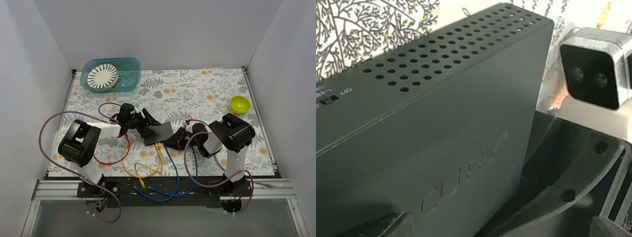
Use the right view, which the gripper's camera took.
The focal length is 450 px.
the point at (430, 193) camera distance:
6.3 inches
the point at (495, 220) distance from viewpoint:
9.2 inches
the point at (507, 105) depth (from camera):
7.4 inches
